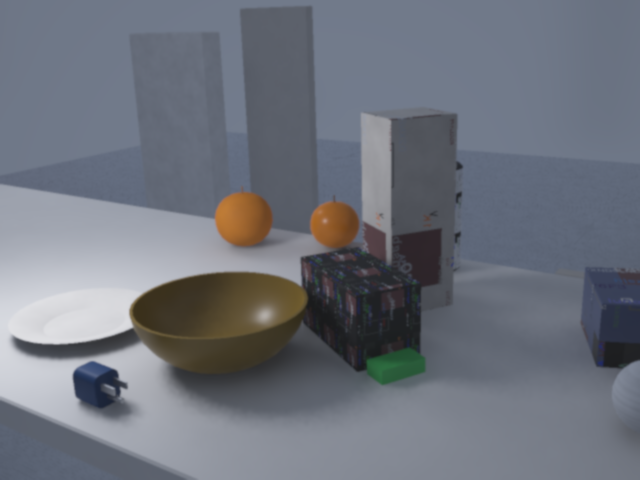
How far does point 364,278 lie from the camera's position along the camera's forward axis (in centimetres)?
66.9

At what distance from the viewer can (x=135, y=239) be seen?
1.069 meters

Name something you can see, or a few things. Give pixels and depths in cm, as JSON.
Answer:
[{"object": "block", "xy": [396, 366], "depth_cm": 63.0}, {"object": "plate", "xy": [75, 317], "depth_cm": 78.3}]

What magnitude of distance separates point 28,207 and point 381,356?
0.862 metres

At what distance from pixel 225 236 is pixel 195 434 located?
463mm

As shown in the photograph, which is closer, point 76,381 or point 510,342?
point 76,381

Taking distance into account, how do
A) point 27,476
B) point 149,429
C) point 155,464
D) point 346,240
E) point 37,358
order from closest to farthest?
point 155,464, point 149,429, point 37,358, point 346,240, point 27,476

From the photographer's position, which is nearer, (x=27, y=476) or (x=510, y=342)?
(x=510, y=342)

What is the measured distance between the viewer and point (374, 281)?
661 mm

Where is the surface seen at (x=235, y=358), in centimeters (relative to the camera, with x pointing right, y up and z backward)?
(-7.2, -10.1, -61.4)

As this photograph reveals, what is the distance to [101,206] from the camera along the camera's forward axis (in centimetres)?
126.6

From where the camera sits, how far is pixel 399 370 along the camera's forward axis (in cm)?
63.3

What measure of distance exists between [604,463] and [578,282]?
368mm

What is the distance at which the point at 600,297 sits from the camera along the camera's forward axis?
2.104 feet

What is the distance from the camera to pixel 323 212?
0.975 m

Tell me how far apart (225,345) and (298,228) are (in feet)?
9.264

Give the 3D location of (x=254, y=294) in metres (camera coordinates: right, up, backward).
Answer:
(-0.068, -0.056, -0.747)

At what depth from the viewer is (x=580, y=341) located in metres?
0.698
